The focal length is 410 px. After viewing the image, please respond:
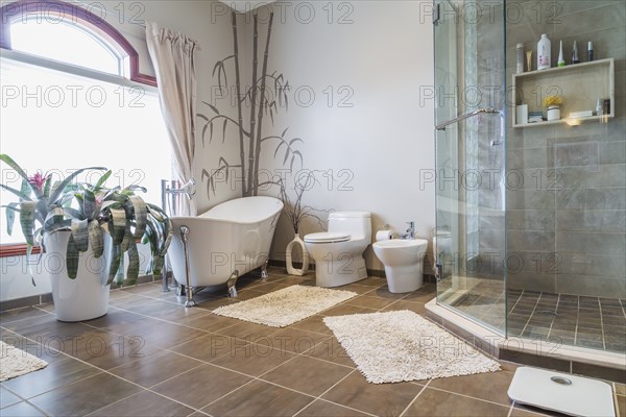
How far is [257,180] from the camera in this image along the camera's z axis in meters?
4.81

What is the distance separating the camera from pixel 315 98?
14.3ft

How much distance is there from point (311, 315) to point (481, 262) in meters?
1.21

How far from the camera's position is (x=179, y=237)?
3094 millimetres

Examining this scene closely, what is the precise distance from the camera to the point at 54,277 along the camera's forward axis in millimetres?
2746

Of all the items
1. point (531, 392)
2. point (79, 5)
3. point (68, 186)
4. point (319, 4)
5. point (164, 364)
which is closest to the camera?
point (531, 392)

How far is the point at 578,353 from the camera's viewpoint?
1.83 meters

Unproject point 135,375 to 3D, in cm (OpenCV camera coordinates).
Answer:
(-83, 79, 192)

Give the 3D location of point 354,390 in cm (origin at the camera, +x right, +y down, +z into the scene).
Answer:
(17, 77, 174)

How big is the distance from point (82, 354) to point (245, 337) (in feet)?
2.83

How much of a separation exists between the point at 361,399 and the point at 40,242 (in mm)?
2363

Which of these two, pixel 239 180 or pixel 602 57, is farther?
pixel 239 180

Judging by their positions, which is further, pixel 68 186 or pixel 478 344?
pixel 68 186

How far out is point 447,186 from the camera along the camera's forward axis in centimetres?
302

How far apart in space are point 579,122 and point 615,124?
0.73 feet

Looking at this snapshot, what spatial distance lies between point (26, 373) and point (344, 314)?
5.90 feet

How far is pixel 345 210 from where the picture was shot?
13.5ft

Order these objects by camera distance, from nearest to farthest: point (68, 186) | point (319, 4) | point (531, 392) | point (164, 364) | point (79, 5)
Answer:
point (531, 392) < point (164, 364) < point (68, 186) < point (79, 5) < point (319, 4)

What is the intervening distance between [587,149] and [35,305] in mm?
4295

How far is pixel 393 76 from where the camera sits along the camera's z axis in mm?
3783

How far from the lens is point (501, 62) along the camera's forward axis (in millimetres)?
2799

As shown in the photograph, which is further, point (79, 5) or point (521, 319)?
point (79, 5)

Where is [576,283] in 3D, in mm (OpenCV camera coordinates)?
(1974, 559, 3066)
